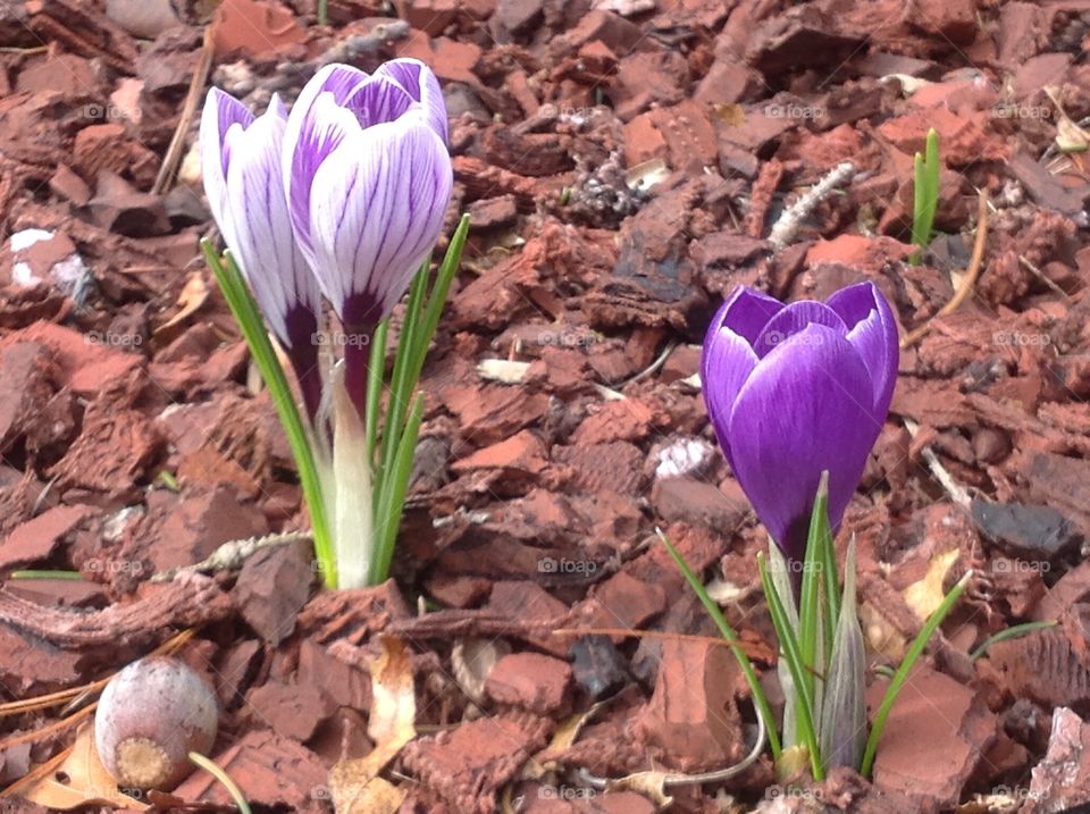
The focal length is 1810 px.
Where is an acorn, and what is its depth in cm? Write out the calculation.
Pixel: (153, 723)
Edge pixels: (123, 787), (182, 663)
Apparent span = √((182 - 123)² + (787 - 663)²) = 137 px
Real span ≈ 2.2 cm
Distance from the camera = focal length × real span / apparent span = 1810 × 2.2 / 137 = 29.1 cm
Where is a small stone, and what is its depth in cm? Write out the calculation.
Pixel: (1028, 529)
Edge pixels: (973, 514), (1080, 545)
Apparent span = √((1080 - 973)² + (545 - 514)²) = 111 px
Real span ≈ 2.0 cm
Distance from the camera = focal length × real span / apparent span = 1810 × 2.0 / 111 = 32.6 cm
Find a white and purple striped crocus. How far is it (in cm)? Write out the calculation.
Pixel: (330, 202)
Edge pixels: (310, 413), (354, 69)
Apparent span = √((354 - 310)² + (413 - 69)²) = 347 px
Real span ≈ 5.4 cm
Distance from the camera = focal length × real span / apparent span = 1810 × 5.4 / 347 = 28.2 cm
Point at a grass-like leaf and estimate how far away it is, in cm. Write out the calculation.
Pixel: (404, 399)
Edge pixels: (370, 579), (466, 215)
Apparent span = √((466 - 370)² + (579 - 215)²) = 376 px
Real span ≈ 6.4 cm
Distance from the camera = focal length × real span / apparent span = 1810 × 6.4 / 376 = 30.8 cm
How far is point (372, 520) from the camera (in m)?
0.30
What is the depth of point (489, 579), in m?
0.32
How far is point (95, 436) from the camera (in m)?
0.35
